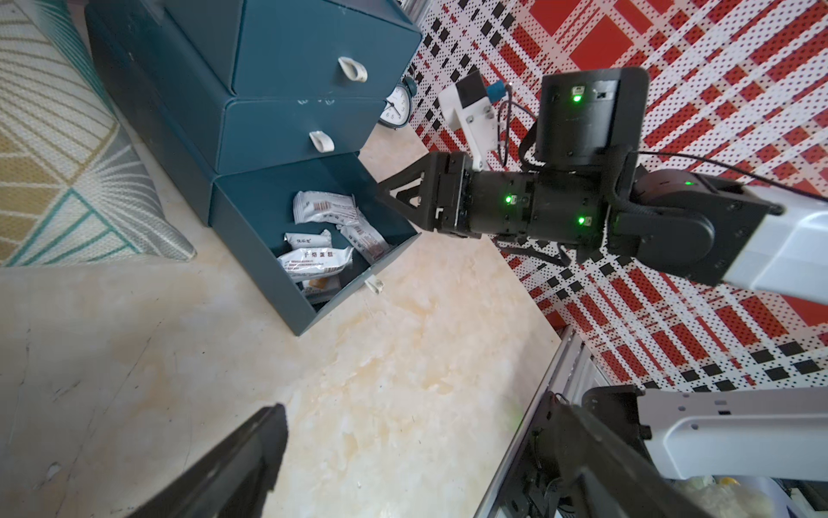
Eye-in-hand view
How far must the jaws travel forward to reach the level of the patterned cushion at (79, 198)?
(1) 12.5 inches (2) 6.9 inches (3) 3.8 inches
3
left or right of the gripper, the patterned cushion?
(1) right (2) left
2
